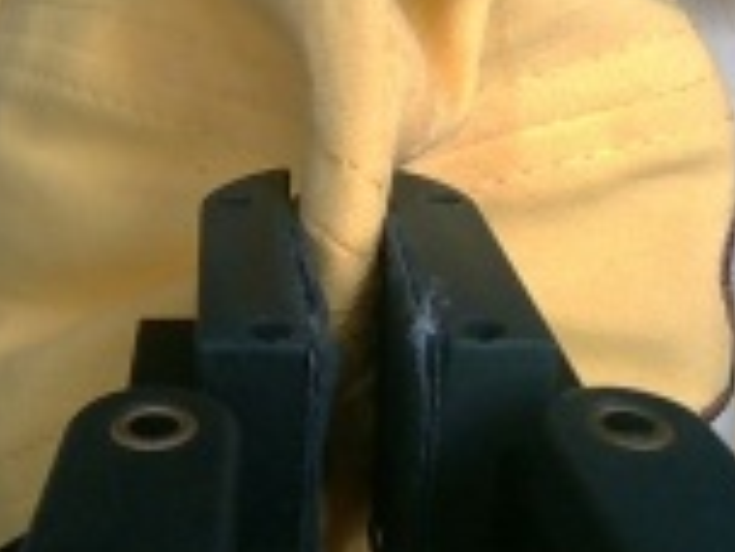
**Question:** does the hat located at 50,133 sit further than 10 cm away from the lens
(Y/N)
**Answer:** Y

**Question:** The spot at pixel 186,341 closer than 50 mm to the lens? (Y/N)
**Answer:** N

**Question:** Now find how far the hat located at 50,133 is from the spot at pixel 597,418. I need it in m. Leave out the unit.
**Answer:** 0.103

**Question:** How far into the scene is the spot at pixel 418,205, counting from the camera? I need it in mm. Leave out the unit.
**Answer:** 106

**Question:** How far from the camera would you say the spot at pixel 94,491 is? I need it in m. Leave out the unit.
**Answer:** 0.066

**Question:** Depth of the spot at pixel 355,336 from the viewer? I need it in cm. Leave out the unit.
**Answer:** 9.9

